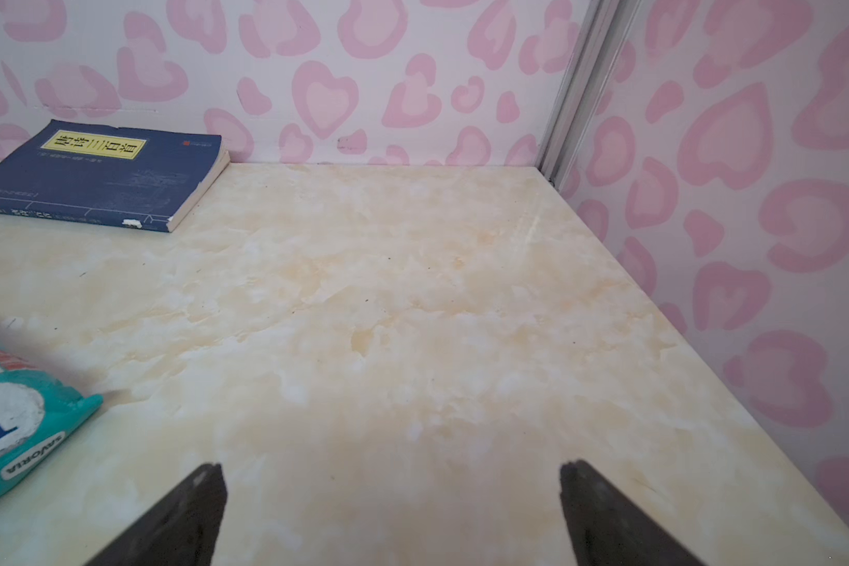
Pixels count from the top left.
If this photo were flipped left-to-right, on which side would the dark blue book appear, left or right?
right

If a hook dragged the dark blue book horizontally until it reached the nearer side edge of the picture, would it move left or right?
left

